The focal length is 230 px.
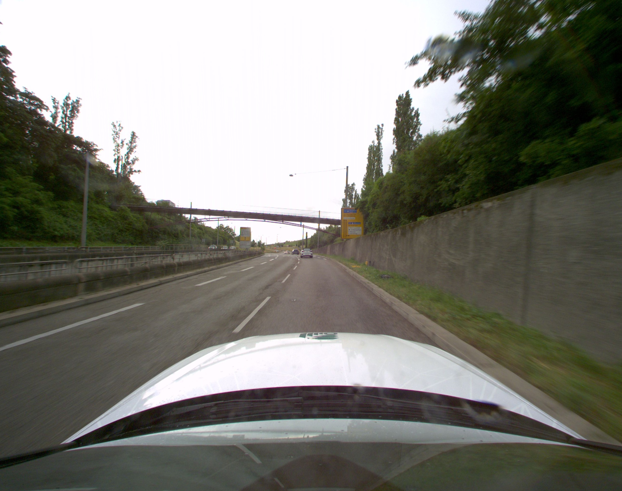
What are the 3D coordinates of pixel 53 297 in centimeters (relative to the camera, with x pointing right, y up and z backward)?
(-672, -136, -597)

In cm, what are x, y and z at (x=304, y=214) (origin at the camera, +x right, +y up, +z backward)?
(-222, 579, -4677)

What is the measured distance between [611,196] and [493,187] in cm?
487

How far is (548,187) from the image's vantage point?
3663mm

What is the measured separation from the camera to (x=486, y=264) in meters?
4.75

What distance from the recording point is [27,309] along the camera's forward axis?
5276 mm

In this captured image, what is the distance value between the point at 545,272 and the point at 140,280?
12.0 metres

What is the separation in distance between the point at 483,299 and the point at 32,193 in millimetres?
36841

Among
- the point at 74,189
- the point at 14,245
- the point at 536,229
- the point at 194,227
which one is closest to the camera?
the point at 536,229

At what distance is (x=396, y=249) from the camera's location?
33.9ft

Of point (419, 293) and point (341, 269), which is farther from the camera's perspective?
point (341, 269)

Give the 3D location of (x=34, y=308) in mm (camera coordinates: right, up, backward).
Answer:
(-6397, -1446, -5299)

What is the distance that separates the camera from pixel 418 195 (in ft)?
37.1

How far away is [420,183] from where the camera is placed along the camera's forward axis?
32.8 feet

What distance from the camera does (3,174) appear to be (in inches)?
916

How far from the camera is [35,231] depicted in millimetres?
23124

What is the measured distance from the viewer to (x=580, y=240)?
3.10 metres

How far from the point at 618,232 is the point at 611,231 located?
80mm

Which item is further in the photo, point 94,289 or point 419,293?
point 94,289

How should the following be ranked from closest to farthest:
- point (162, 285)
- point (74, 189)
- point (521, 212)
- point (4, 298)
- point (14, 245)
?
1. point (521, 212)
2. point (4, 298)
3. point (162, 285)
4. point (14, 245)
5. point (74, 189)

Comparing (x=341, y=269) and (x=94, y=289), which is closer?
(x=94, y=289)

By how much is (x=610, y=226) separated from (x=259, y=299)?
677cm

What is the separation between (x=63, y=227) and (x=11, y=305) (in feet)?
95.9
